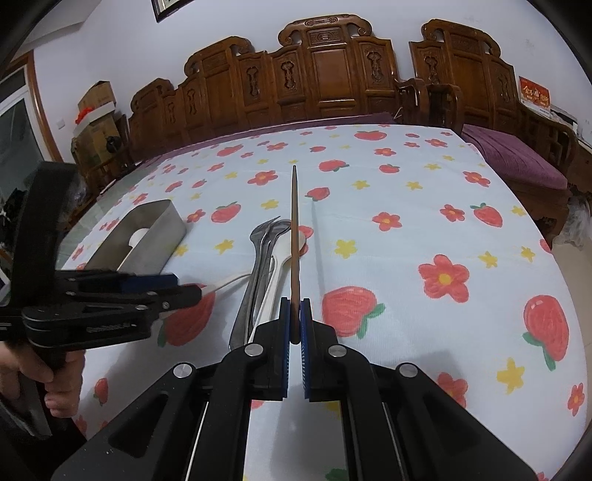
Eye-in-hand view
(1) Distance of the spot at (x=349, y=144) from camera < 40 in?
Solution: yes
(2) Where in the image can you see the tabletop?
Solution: (x=407, y=229)
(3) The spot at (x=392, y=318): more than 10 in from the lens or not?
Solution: no
